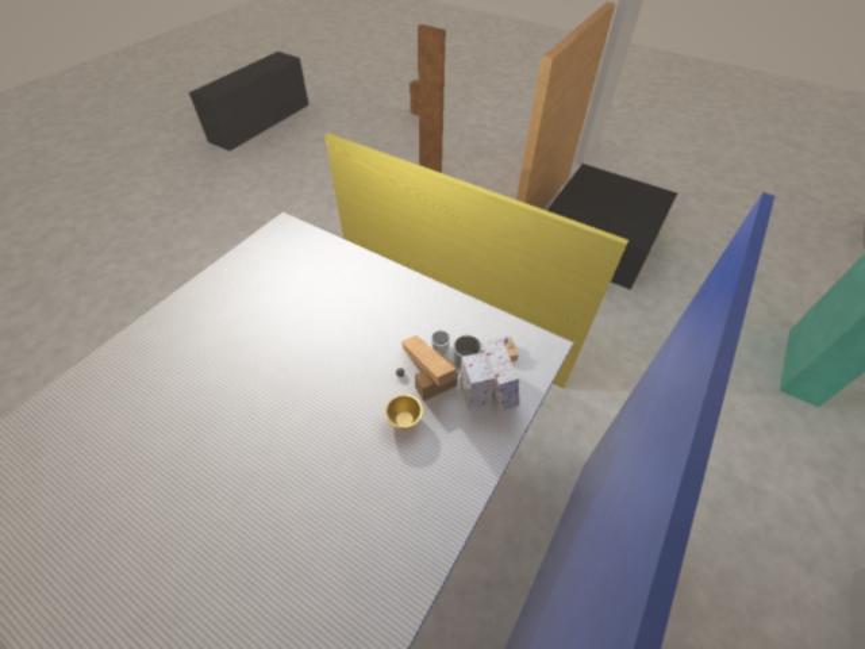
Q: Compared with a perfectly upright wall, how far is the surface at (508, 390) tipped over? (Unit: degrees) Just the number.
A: 0
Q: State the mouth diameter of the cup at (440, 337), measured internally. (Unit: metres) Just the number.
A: 0.050
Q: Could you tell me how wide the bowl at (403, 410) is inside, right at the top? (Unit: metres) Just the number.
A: 0.083
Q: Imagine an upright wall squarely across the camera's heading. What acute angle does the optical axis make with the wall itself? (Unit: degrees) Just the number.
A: 39
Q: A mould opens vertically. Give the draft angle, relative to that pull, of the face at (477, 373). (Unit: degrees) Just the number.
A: 88
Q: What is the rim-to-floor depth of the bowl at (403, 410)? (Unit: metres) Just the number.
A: 0.046
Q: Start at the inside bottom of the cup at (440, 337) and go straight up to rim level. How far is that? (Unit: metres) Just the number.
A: 0.047
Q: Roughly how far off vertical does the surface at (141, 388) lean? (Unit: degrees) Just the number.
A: 90
